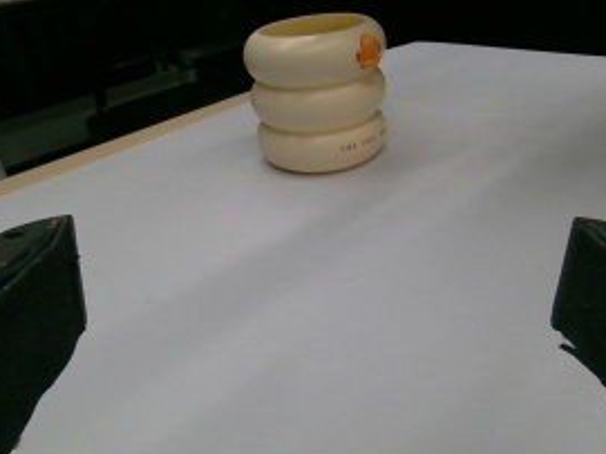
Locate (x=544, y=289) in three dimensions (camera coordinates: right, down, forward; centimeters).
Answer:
(11.9, 3.1, 24.3)

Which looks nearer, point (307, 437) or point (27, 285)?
point (27, 285)

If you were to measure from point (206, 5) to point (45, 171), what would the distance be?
73.4 centimetres

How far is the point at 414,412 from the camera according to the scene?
0.189 metres

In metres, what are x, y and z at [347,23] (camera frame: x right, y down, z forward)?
(0.034, -0.155, 0.371)

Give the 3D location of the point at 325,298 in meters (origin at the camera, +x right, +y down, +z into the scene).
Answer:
(0.011, 0.037, 0.251)

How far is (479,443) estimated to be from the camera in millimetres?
175

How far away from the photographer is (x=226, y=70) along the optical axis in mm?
1127

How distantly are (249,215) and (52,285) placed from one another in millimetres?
256

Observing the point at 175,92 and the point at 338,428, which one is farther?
the point at 175,92

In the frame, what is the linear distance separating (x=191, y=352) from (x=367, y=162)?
22.1cm

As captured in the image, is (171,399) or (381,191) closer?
(171,399)

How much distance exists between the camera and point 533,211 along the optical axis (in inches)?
11.99

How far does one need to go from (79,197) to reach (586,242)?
0.375 meters

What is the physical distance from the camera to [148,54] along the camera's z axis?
1059mm

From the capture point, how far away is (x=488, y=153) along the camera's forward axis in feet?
1.255

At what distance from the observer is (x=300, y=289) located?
25.9 centimetres

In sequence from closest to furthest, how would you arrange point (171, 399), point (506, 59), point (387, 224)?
1. point (171, 399)
2. point (387, 224)
3. point (506, 59)

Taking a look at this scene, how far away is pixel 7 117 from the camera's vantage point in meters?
1.480

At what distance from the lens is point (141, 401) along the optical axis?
0.203 meters

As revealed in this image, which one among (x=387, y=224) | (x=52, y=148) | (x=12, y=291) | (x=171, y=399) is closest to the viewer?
(x=12, y=291)

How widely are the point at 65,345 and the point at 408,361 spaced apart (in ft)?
0.527

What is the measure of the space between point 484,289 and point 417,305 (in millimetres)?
36
